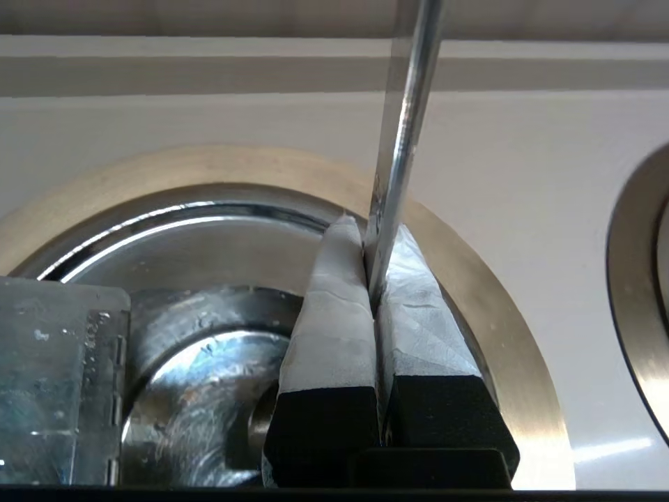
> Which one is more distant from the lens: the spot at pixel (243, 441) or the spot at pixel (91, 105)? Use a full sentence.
Of the spot at pixel (243, 441) and the spot at pixel (91, 105), the more remote from the camera is the spot at pixel (91, 105).
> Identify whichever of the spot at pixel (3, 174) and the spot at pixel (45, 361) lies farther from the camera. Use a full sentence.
As for the spot at pixel (3, 174) and the spot at pixel (45, 361), the farther away is the spot at pixel (3, 174).
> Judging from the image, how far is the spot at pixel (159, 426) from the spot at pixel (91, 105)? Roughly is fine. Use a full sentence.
The real-world distance between the spot at pixel (159, 426) and the spot at pixel (91, 105) is approximately 7 inches.
